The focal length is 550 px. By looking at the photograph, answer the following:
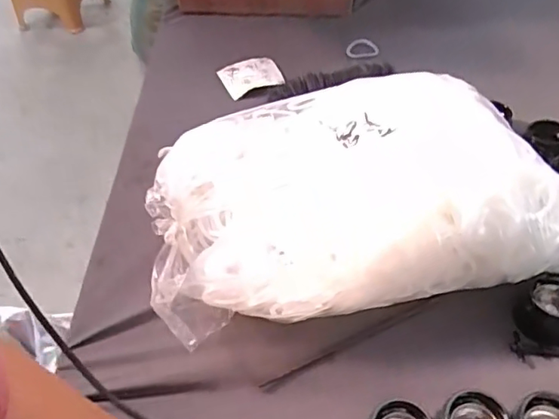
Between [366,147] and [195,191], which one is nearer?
[366,147]

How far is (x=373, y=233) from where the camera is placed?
56.9 centimetres

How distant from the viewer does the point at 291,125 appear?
722 millimetres

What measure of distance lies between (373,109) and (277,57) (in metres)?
0.694

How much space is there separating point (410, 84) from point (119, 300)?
1.505 feet

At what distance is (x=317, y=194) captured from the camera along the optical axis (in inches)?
23.41

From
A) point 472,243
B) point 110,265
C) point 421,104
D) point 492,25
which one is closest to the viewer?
point 472,243

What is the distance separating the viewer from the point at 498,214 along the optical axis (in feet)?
1.843

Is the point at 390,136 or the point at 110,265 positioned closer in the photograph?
the point at 390,136

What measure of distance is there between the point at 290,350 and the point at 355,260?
12.6 centimetres

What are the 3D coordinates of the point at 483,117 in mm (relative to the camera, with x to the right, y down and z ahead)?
(233, -105, 624)

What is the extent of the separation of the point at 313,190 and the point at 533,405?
0.308 meters

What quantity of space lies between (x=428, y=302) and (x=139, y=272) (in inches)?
14.86

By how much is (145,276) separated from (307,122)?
29.5 centimetres

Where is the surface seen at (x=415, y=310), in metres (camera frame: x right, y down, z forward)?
(0.157, 0.117, 0.635)

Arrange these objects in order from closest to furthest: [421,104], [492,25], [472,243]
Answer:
[472,243] → [421,104] → [492,25]

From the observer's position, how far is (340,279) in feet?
1.886

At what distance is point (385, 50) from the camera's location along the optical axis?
105.9 centimetres

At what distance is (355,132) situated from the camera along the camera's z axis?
60.3cm

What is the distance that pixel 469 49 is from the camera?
41.35 inches

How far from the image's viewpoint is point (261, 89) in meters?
1.005

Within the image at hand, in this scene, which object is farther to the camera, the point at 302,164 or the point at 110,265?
the point at 110,265

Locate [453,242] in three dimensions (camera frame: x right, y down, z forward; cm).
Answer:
(17.9, 3.4, 56.6)
